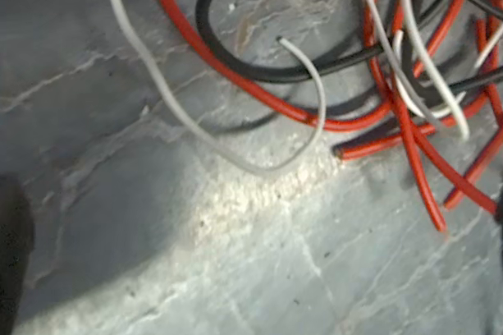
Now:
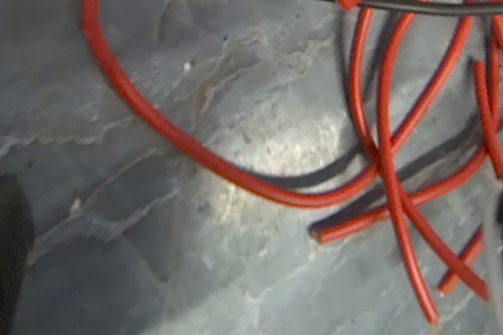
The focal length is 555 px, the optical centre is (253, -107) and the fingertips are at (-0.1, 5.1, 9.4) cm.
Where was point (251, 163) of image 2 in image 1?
[284, 90]
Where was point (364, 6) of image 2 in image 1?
out of view
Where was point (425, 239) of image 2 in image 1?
[434, 164]
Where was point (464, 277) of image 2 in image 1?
[467, 193]
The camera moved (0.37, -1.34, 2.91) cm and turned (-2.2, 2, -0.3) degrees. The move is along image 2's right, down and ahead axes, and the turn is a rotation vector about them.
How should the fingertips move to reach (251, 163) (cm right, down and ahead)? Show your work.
Same point in image 1: (284, 90)
Lens distortion: small
Without the rotation = (284, 90) rotated by (2.2, -2, 0.3) degrees = (263, 66)
Disparity in y = 66 − 163 = -97 px
Pixels from centre = 66 − (-107) = 173 px
Depth = (focal length × move down − pixels from centre × move ahead) ÷ disparity = (555 × (-1.34) − 173 × 2.91) ÷ (-97) = (-743.7 − 503.43) ÷ (-97) = -1247.13 ÷ (-97) = 12.9 cm
Right of the camera ≈ 0.0 cm
Down from the camera ≈ 5.9 cm
From the fingertips = (right, down, depth) − fingertips = (0.0, 5.9, 12.9) − (-0.1, 5.1, 9.4) = (0.1, 0.8, 3.5) cm
Would the fingertips close on that exact spot? no
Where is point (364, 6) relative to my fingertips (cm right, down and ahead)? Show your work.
Same point in image 1: out of view, so can't triangulate
Estimated depth ≈ 13.9 cm
Right of the camera ≈ 2.8 cm
Down from the camera ≈ 2.6 cm
From the fingertips = (right, down, depth) − fingertips = (2.8, 2.6, 13.9) − (-0.1, 5.1, 9.4) = (2.9, -2.5, 4.5) cm
Would the fingertips close on that exact spot? no
